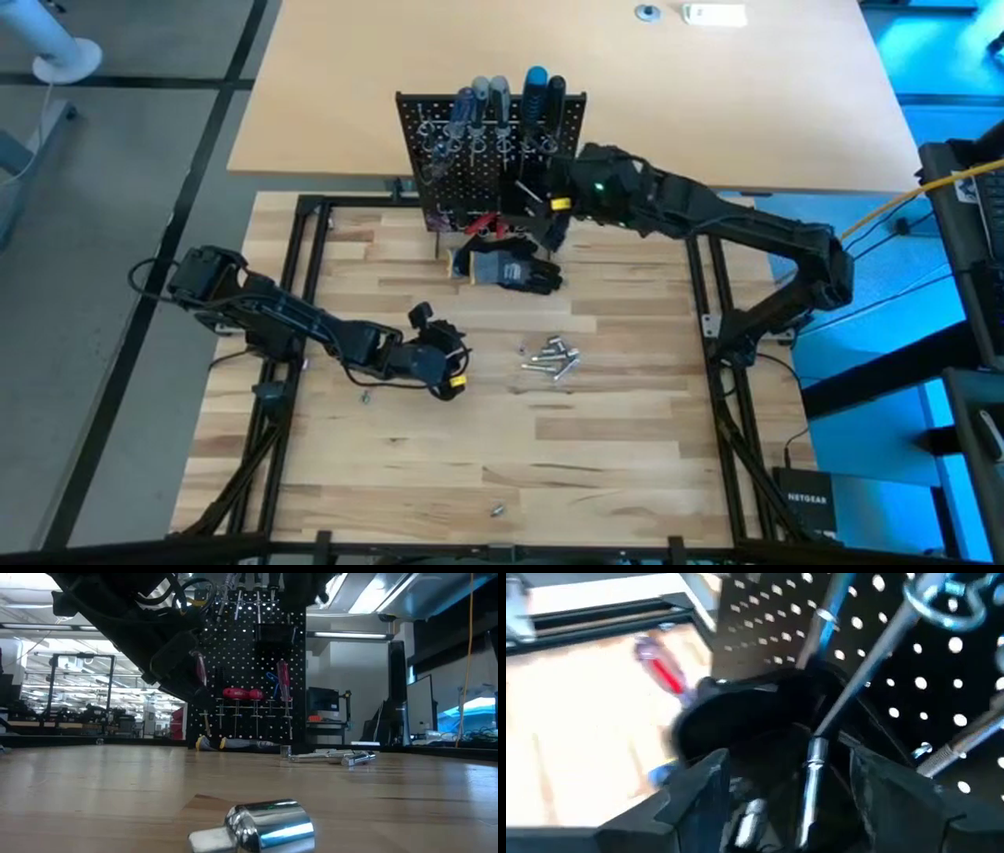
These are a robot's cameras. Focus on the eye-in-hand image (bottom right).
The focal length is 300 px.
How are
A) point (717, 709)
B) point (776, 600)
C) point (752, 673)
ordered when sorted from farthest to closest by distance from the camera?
1. point (752, 673)
2. point (776, 600)
3. point (717, 709)

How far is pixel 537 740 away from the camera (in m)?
0.422

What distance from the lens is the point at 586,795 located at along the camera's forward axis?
0.389 meters

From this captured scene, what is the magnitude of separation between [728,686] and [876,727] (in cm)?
8.8

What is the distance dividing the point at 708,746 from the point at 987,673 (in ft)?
0.461

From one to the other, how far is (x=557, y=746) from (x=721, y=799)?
423 millimetres

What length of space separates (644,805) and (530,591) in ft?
2.374

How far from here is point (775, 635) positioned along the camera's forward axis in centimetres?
25.2

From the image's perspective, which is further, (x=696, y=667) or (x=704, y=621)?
(x=704, y=621)

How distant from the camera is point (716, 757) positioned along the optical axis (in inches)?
3.84

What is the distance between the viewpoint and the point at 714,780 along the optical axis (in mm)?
84

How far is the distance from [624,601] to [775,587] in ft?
1.599

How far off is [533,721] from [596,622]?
0.222 metres

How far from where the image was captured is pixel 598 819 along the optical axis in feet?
1.231

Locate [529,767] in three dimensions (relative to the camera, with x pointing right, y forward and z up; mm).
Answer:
(-298, 397, -72)

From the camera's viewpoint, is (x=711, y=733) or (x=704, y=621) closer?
(x=711, y=733)

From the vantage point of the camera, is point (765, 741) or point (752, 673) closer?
point (765, 741)

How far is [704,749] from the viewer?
0.172 meters

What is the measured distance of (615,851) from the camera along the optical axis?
3.7 centimetres

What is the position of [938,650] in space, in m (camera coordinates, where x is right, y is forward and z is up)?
(0.088, 0.141, 0.030)

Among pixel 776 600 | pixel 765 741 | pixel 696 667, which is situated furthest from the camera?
pixel 696 667

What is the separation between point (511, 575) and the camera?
584 millimetres

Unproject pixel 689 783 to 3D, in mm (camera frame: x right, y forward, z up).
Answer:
(-17, 76, -18)
